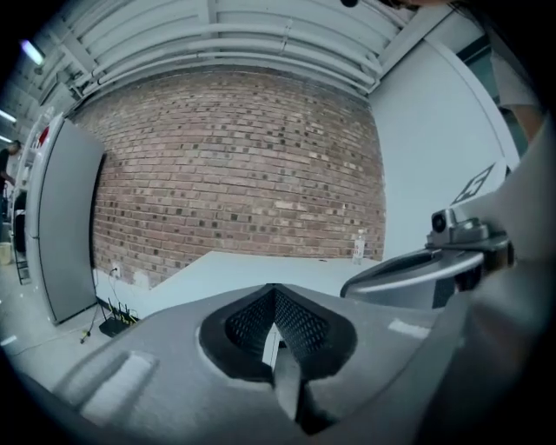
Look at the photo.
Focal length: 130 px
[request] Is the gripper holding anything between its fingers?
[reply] Nothing clearly visible
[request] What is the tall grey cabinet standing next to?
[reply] The brick wall
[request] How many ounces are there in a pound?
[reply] There are 16 ounces in a pound.
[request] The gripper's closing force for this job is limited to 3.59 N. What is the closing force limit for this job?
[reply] The closing force is limited to 3.59 N.
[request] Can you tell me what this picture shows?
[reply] A fisheye view from a gripper with dark textured fingers, facing a brick wall in a room with white ceiling beams, a white surface and a tall grey cabinet.
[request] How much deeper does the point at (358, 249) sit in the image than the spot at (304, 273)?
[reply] 6.8 inches.
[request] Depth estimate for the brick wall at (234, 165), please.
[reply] 32.7 inches.
